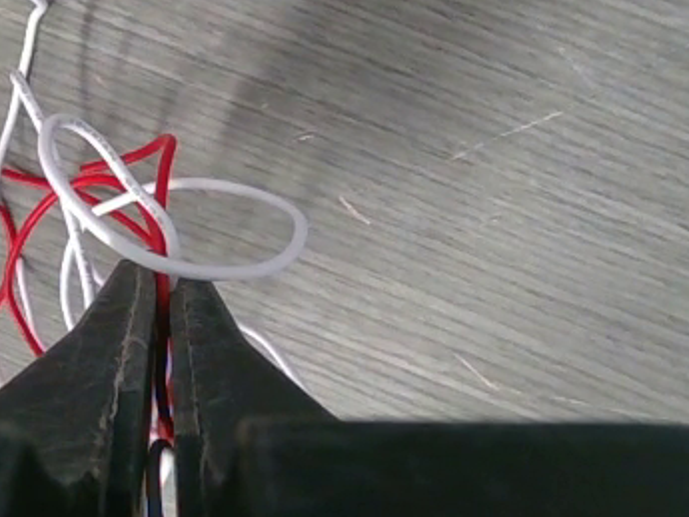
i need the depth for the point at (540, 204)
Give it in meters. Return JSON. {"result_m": 0.171}
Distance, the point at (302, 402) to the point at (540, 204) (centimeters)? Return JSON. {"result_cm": 9.3}
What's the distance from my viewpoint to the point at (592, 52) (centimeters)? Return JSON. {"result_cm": 15.2}
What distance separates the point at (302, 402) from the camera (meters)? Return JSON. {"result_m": 0.091}
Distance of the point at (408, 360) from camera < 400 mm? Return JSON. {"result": true}
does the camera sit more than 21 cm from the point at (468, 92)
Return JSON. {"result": false}
